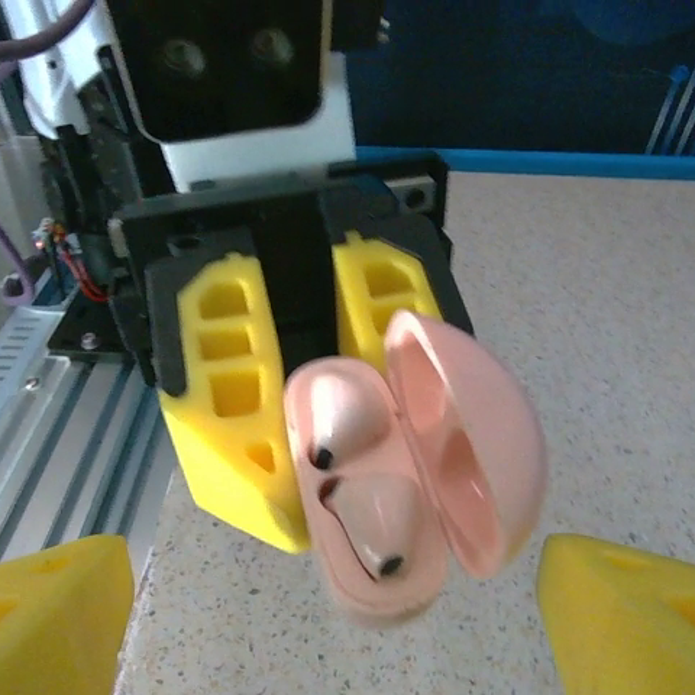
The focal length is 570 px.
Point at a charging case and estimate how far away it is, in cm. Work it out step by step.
Location: (462, 435)
Opposite edges: (306, 517), (527, 400)
Apparent size = √((527 - 306)² + (517 - 400)²) = 250 px
True size ≈ 4.0 cm
Distance = focal length · true size / apparent size = 570 · 4.0 / 250 = 9.1 cm
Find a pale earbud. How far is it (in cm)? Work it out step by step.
Location: (375, 506)
Opposite edges: (359, 477), (410, 558)
Apparent size = √((410 - 359)² + (558 - 477)²) = 96 px
True size ≈ 1.5 cm
Distance = focal length · true size / apparent size = 570 · 1.5 / 96 = 8.9 cm
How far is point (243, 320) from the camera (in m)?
0.121
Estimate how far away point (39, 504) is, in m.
0.342
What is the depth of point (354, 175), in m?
0.161
